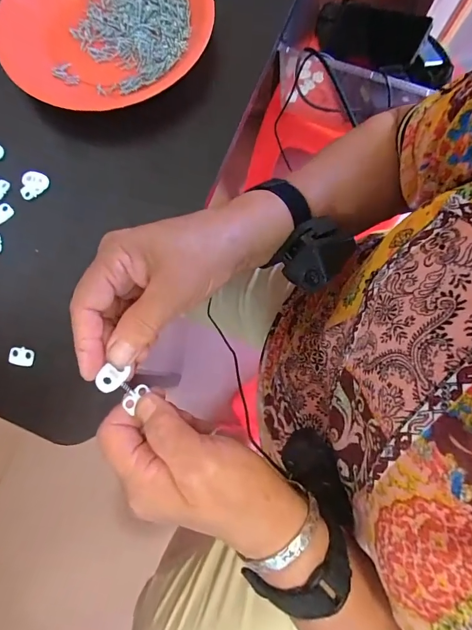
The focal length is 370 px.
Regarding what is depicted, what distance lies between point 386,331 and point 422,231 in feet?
0.206

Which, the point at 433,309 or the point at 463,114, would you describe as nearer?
the point at 433,309

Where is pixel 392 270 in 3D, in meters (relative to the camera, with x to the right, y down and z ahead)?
(0.092, -0.027, 0.220)

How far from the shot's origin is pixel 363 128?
12.47 inches

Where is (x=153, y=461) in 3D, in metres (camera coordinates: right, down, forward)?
(-0.045, 0.079, 0.206)

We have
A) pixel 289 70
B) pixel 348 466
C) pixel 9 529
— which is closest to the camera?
pixel 348 466

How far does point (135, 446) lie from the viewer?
0.691ft

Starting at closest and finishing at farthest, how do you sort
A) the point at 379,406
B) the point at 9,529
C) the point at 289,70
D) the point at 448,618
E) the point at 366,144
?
1. the point at 448,618
2. the point at 379,406
3. the point at 366,144
4. the point at 289,70
5. the point at 9,529

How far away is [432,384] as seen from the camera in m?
0.192

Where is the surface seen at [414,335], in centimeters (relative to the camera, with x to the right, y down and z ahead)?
(9.5, 1.0, 20.2)

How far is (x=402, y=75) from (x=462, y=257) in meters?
0.573

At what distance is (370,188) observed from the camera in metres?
0.305

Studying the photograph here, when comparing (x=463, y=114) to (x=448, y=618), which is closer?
(x=448, y=618)

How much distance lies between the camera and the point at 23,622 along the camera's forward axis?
41.86 inches

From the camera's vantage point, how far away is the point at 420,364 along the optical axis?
0.652 ft

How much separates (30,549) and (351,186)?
54.05 inches

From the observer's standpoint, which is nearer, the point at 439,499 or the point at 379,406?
the point at 439,499

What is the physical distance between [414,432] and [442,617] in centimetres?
7.4

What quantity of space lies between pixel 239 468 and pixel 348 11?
2.557 ft

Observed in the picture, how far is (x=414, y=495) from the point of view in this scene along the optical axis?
19.1cm

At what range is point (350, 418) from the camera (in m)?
0.256

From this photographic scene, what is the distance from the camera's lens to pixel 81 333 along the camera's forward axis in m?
0.207

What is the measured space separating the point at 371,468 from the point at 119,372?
15.5 cm
